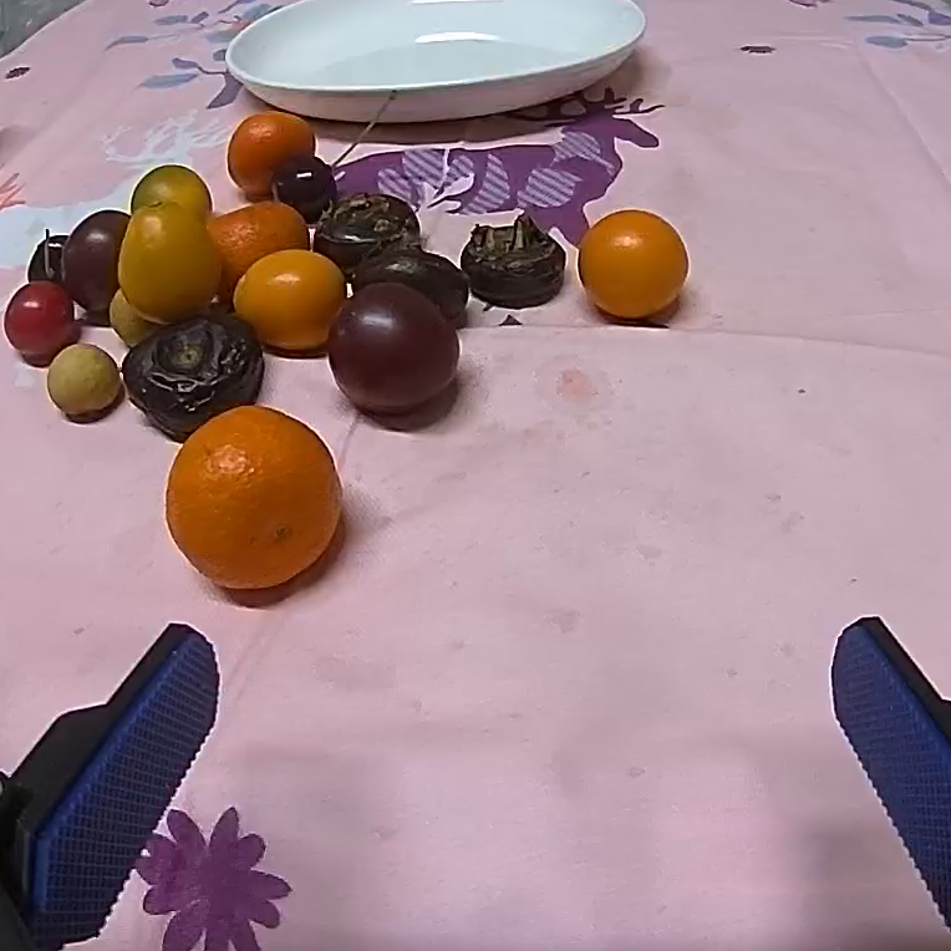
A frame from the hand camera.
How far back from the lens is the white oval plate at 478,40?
470 mm.
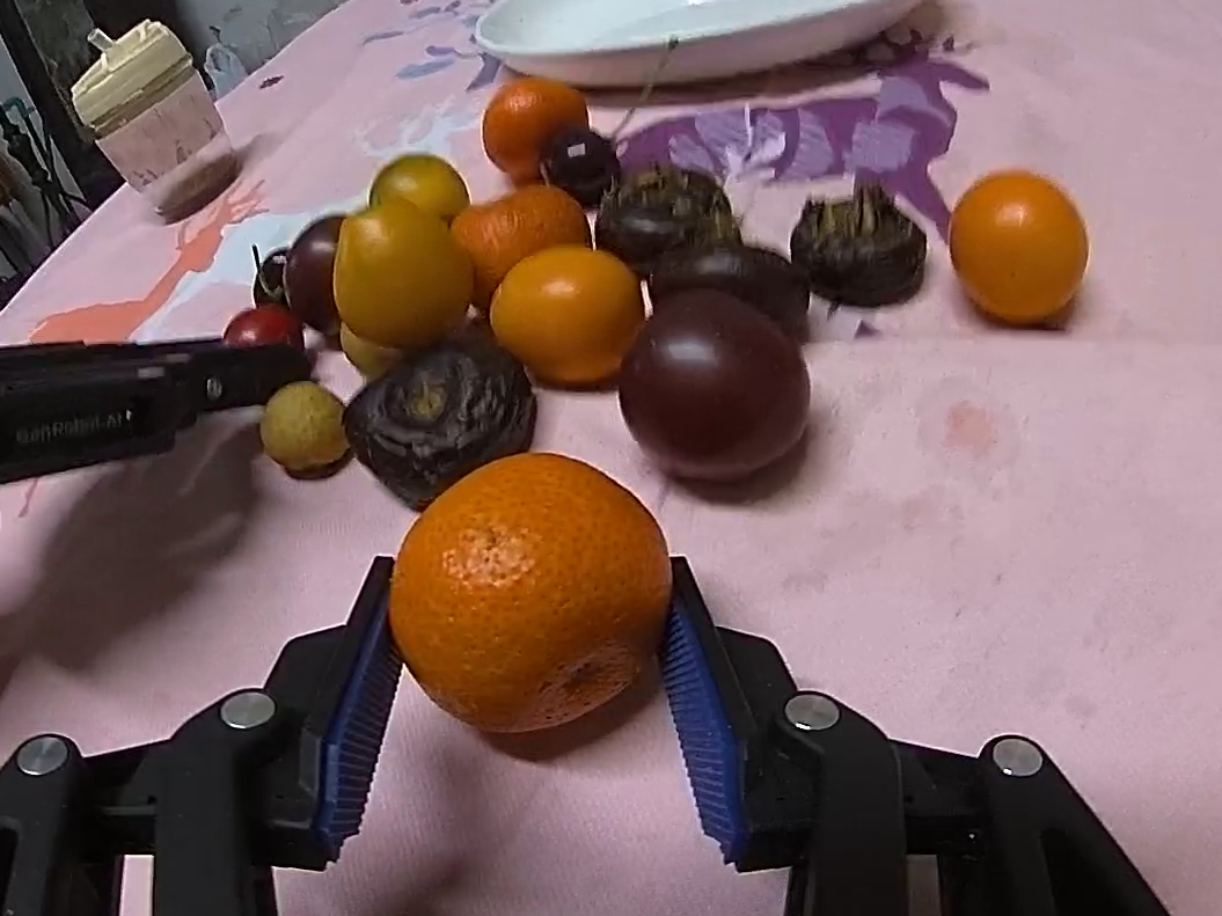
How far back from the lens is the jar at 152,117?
363 mm.
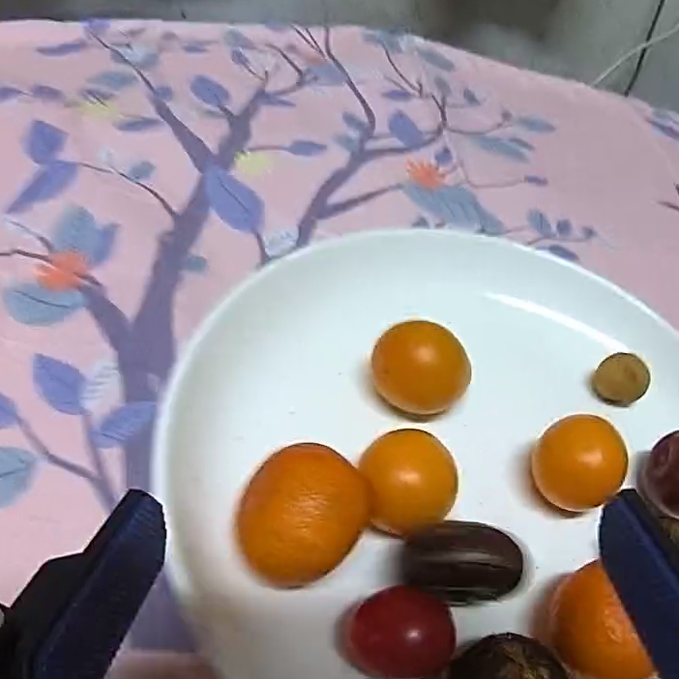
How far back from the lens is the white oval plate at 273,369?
232 mm.
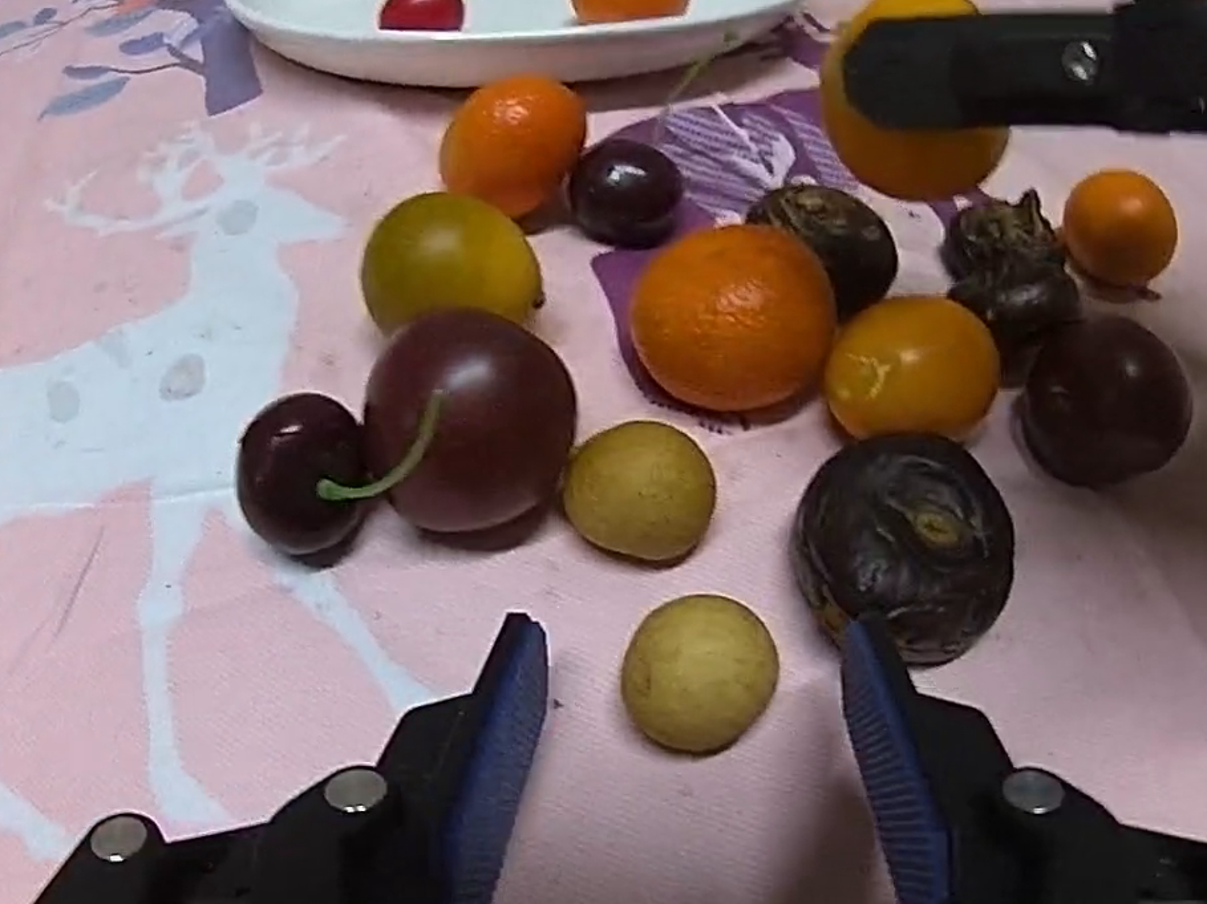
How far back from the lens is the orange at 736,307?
162 mm.
